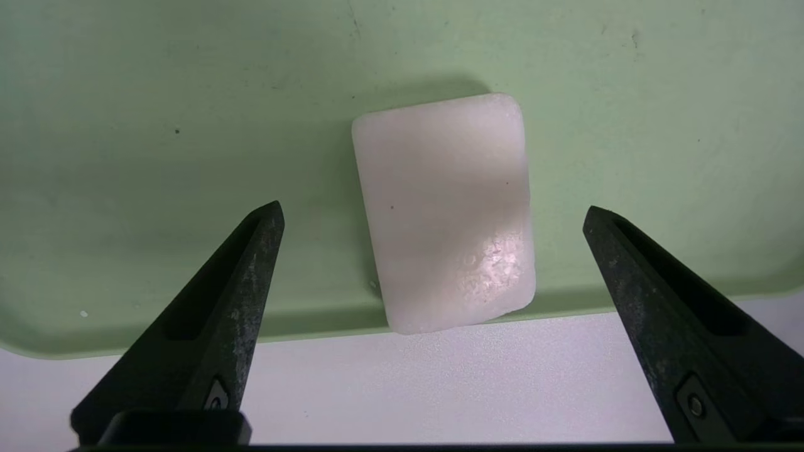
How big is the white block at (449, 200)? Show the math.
True span ≈ 8.3 cm
Edges: (433, 103), (470, 323)
Span in pixels = √((470 - 433)² + (323 - 103)²) = 223 px
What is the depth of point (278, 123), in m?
0.16
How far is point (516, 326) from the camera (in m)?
0.19
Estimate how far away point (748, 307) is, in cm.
20.2
